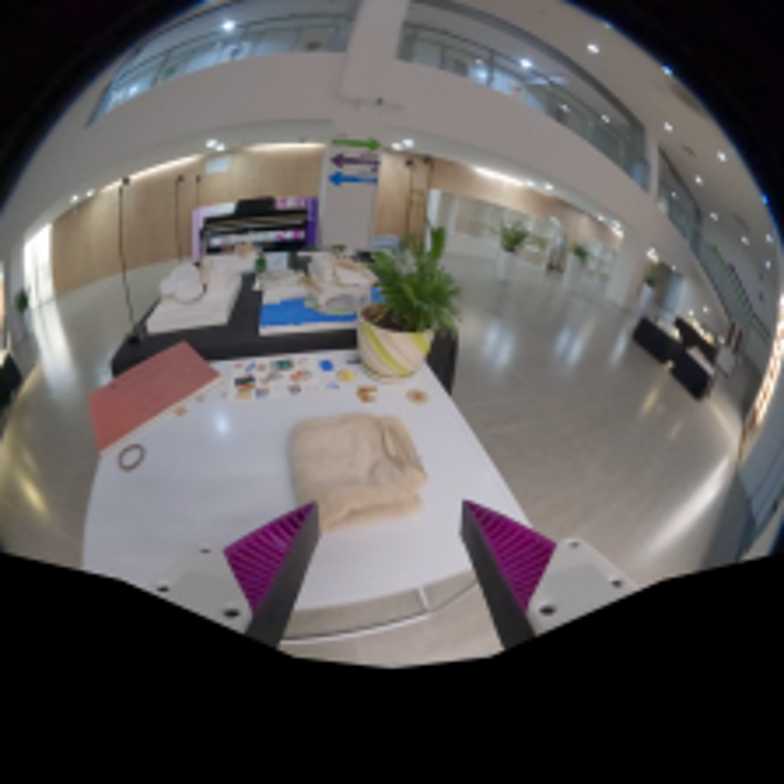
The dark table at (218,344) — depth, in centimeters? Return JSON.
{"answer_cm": 81.9}
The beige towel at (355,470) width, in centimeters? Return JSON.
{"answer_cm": 20.5}
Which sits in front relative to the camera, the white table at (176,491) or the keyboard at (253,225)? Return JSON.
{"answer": "white table"}
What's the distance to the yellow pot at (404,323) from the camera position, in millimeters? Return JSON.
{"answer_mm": 695}
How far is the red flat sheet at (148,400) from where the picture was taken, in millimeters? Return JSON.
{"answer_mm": 542}
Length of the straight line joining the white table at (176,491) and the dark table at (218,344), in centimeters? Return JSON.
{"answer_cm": 54.1}
